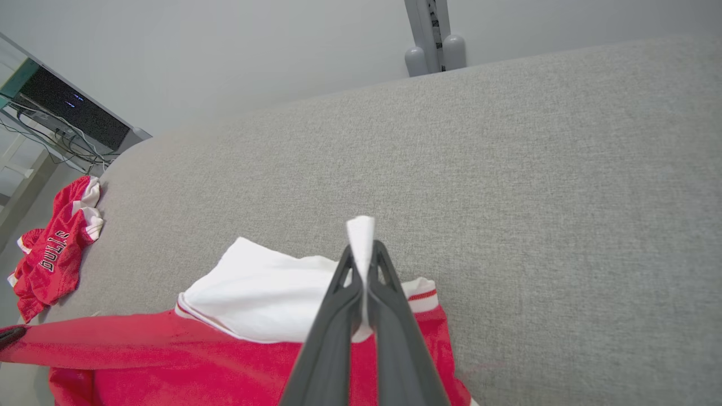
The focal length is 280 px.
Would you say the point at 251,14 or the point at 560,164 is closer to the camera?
the point at 560,164

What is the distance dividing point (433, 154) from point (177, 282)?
0.879ft

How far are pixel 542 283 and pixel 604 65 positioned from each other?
20.0cm

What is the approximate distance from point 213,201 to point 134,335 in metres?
0.151

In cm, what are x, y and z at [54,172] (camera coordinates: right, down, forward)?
(-199.9, -35.2, 172.0)

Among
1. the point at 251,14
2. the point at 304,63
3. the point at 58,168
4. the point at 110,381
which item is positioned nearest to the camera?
the point at 110,381

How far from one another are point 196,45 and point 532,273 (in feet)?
2.487

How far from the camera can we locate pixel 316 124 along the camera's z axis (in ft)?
1.019

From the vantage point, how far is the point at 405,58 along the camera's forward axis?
0.529 metres

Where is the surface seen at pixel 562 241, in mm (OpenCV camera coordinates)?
(118, 9, 160)

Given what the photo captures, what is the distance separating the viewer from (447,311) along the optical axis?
0.165 metres

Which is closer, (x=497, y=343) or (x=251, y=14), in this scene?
(x=497, y=343)

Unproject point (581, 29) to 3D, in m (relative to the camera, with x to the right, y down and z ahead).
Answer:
(0.357, -0.319, 0.427)

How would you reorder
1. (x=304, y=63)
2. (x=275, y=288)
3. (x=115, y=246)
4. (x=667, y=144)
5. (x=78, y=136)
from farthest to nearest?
(x=78, y=136) > (x=304, y=63) > (x=115, y=246) > (x=667, y=144) > (x=275, y=288)

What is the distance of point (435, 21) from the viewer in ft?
1.573

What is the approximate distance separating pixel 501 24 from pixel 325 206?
468mm

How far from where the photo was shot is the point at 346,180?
9.66 inches

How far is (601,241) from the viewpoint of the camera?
153mm

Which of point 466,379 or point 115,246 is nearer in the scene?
point 466,379

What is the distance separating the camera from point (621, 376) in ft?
0.415

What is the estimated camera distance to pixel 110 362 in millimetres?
217

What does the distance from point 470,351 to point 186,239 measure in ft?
0.950

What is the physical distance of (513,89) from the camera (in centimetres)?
23.3
